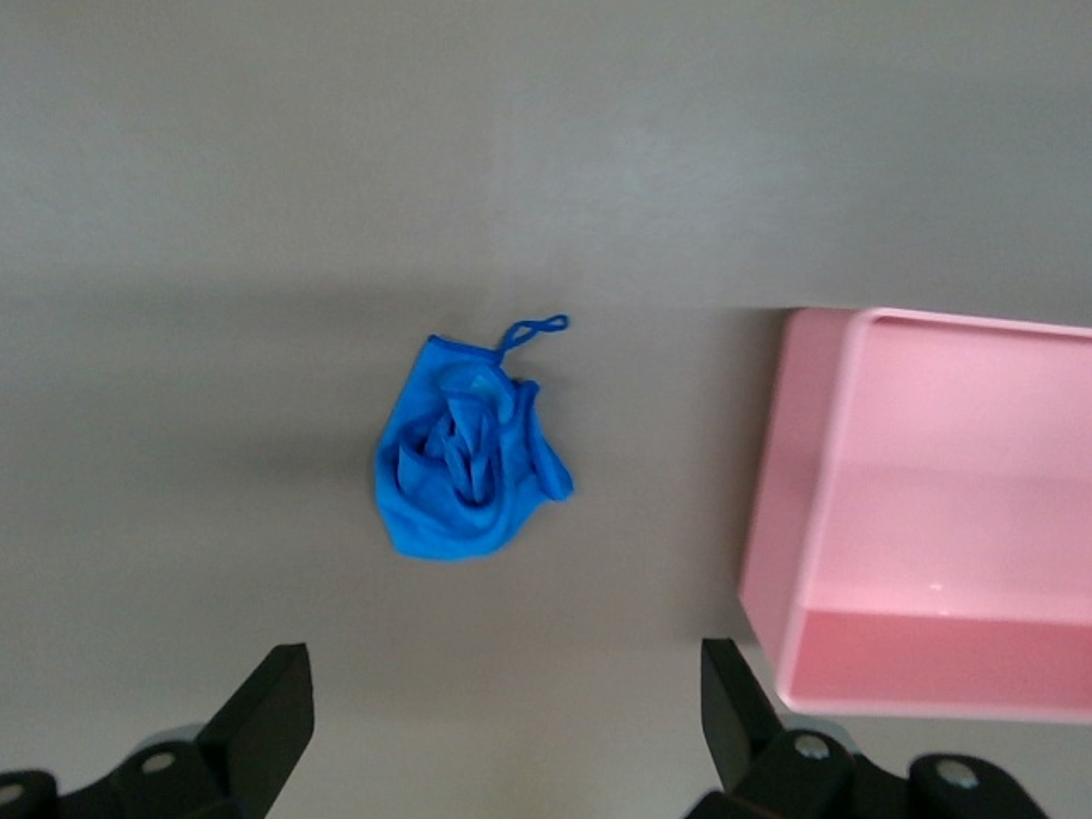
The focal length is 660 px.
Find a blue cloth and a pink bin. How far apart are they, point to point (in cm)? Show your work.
Blue cloth: at (468, 464), depth ≈ 41.4 cm
Pink bin: at (918, 563), depth ≈ 48.1 cm
Difference in the image plane ≈ 33.1 cm
Depth difference = 48.1 - 41.4 = 6.7 cm
Straight-line distance = sqrt(difference in the image plane^2 + depth difference^2) = sqrt(33.1^2 + 6.7^2) = 33.8 cm
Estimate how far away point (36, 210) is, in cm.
39.1
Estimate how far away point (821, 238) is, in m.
0.421
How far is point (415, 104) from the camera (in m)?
0.388
